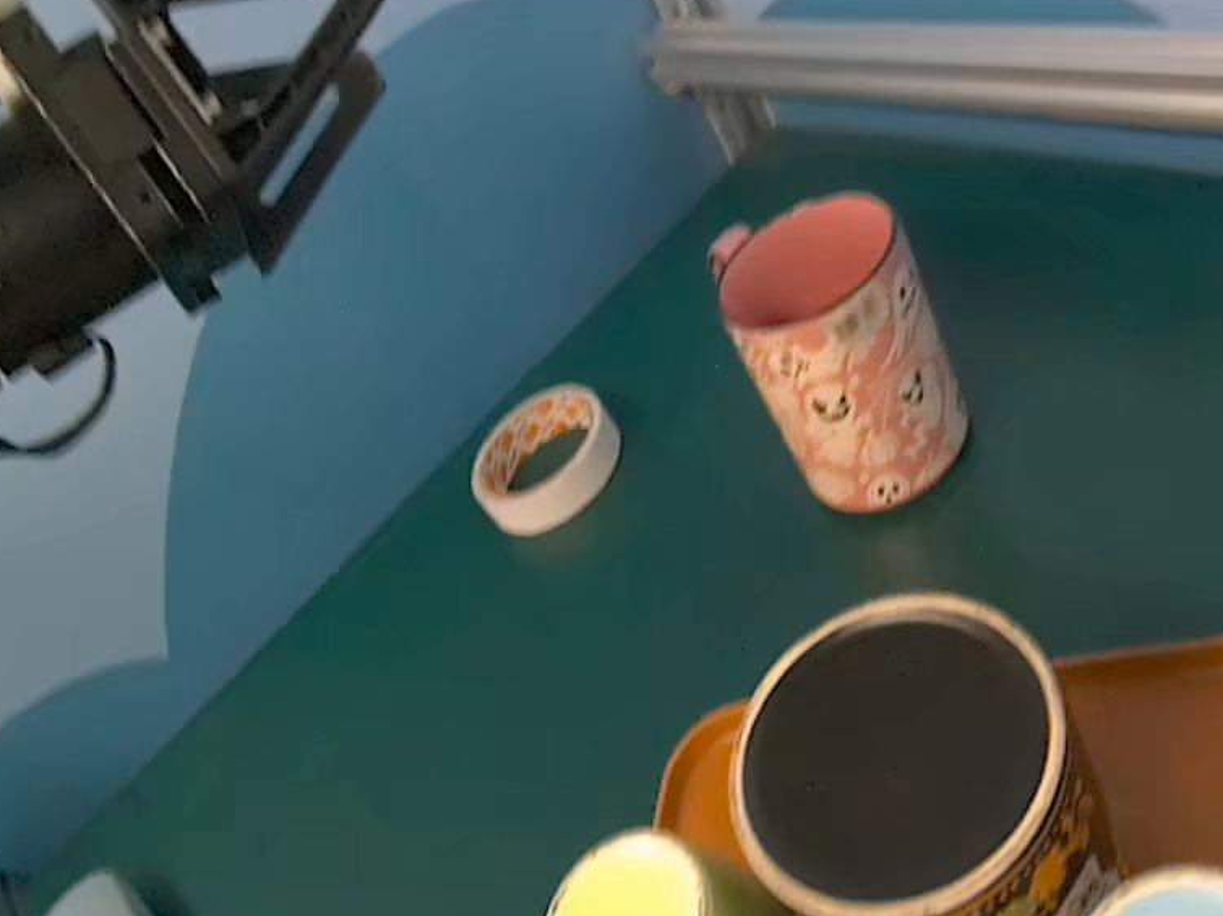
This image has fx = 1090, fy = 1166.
[request] If the pink ghost mug were pushed a little toward the right edge of the frame, would it get farther from the centre?
[reply] yes
[request] Should the operator aim the camera further left or right to frame the pink ghost mug in the middle?
[reply] right
